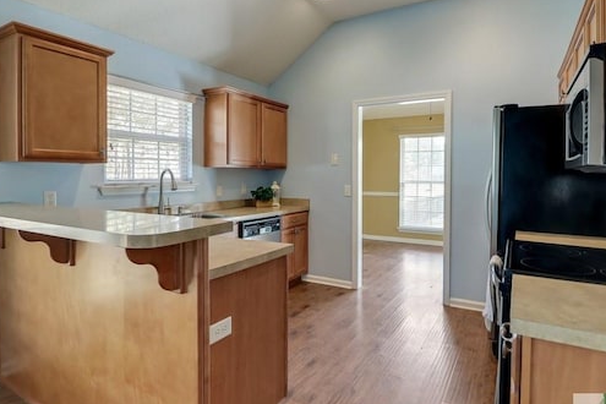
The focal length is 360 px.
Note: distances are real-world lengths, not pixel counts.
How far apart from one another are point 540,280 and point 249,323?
3.88ft

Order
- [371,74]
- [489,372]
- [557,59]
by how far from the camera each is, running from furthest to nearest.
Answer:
[371,74], [557,59], [489,372]

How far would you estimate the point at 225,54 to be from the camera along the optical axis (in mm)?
3735

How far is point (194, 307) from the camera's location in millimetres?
1357

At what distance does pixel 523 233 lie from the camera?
2.41 metres

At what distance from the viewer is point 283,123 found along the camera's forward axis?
174 inches

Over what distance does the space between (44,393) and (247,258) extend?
5.04 feet

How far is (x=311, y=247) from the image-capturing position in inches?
173

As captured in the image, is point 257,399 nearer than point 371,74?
Yes

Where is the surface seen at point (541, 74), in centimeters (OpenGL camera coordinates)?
(213, 114, -307)

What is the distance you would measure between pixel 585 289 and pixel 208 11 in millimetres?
3299

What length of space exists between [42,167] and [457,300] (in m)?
3.69

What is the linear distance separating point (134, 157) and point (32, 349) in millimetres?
1641

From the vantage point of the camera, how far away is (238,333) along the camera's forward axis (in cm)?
158

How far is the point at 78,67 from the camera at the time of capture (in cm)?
236

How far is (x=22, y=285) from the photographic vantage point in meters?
2.17

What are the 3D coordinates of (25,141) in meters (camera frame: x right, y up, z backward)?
(-1.65, 0.36, -2.18)

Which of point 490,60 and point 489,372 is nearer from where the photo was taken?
point 489,372

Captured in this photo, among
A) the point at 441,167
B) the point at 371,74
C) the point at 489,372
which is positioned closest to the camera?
the point at 489,372

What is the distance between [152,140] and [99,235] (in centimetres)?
240

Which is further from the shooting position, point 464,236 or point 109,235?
point 464,236

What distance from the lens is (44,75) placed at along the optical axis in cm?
221

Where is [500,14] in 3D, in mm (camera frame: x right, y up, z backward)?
(1838, 1751, -3206)
